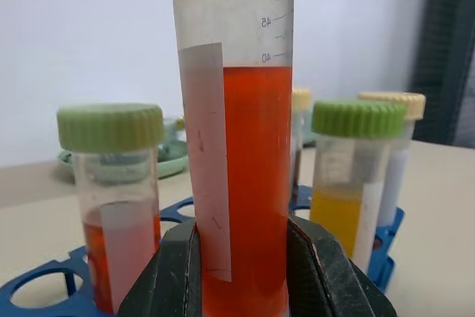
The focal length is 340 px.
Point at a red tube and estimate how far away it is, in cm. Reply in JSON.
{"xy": [245, 189], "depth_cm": 8.0}
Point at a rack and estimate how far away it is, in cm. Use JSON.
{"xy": [38, 310], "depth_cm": 13.2}
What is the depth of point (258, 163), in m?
0.079
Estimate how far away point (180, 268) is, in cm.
7.3
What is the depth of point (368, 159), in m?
0.129
